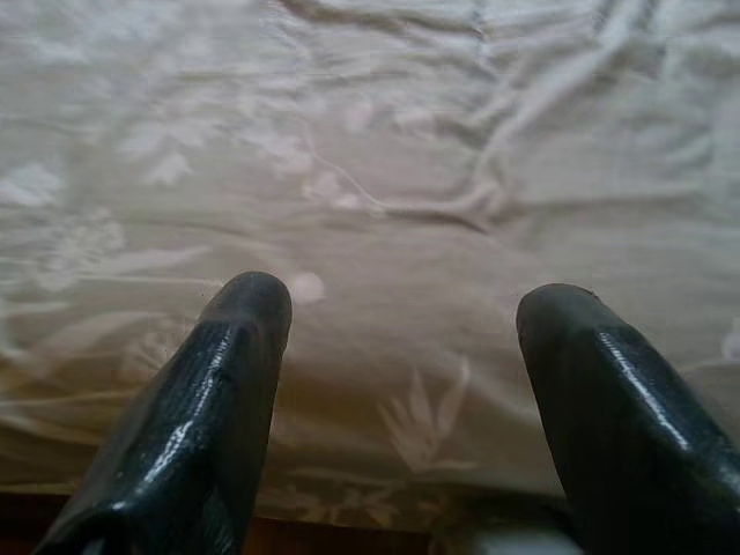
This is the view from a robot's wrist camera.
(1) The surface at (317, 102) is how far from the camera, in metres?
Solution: Depth: 0.345 m.
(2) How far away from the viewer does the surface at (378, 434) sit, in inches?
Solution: 9.7 in from the camera.
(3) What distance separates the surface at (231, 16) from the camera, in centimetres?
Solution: Maybe 41.4 cm.
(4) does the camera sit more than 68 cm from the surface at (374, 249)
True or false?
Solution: False.
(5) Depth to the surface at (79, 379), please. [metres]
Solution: The camera is 0.264 m from the surface at (79, 379).
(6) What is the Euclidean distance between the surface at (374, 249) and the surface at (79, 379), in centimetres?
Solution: Looks like 18.4 cm.
